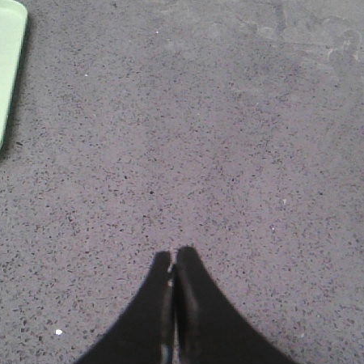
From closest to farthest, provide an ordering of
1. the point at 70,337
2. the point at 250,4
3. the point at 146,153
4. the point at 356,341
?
the point at 70,337, the point at 356,341, the point at 146,153, the point at 250,4

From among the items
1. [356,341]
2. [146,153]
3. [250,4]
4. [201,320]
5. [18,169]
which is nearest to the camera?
[201,320]

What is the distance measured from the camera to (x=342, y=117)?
421 millimetres

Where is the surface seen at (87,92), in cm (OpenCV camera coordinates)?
(-9.6, -9.1, 40.0)

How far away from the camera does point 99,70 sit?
42.5 cm

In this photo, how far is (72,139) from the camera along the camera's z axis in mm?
358

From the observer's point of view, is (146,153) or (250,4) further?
(250,4)

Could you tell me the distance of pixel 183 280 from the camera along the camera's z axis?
9.4 centimetres

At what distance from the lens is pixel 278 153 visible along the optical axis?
1.238 feet

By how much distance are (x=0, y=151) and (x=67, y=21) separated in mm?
218

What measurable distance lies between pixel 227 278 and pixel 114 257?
8.3 cm

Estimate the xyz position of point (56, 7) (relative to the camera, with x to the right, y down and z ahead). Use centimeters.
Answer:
(-15.8, -21.9, 49.5)

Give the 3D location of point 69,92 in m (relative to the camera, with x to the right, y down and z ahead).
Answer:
(-0.114, -0.091, 0.398)

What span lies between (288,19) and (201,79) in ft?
0.64

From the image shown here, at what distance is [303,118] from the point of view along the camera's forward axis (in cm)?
41.3

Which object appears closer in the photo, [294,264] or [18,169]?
[294,264]

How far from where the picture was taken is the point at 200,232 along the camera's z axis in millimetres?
312

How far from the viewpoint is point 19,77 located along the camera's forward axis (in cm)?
40.3

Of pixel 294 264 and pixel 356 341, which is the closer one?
pixel 356 341

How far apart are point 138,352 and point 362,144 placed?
1.262 ft

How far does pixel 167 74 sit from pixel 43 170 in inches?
7.07

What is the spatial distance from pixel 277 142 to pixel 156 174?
12.6 centimetres

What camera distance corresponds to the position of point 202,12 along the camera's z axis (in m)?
0.53
